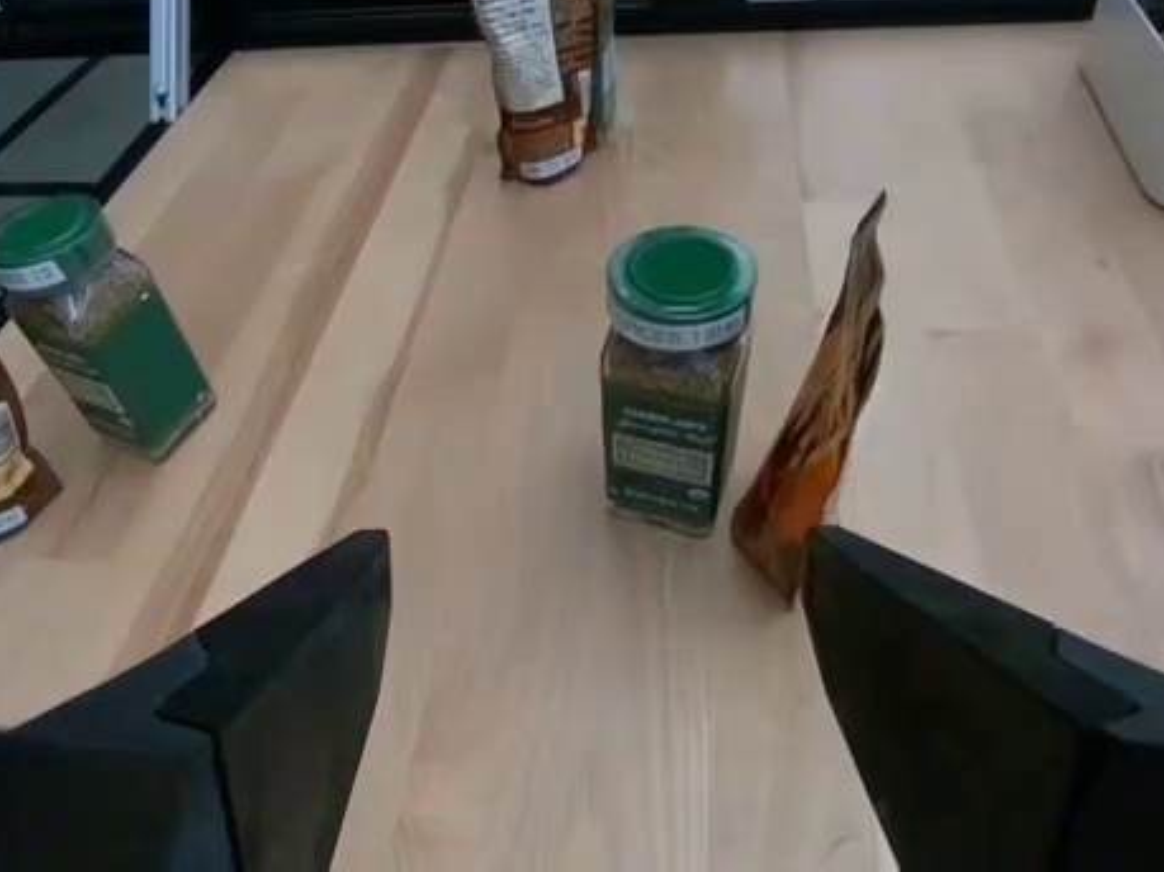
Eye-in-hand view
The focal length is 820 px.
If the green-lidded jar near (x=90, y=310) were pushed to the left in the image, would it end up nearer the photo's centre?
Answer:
no
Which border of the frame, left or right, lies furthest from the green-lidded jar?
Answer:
right
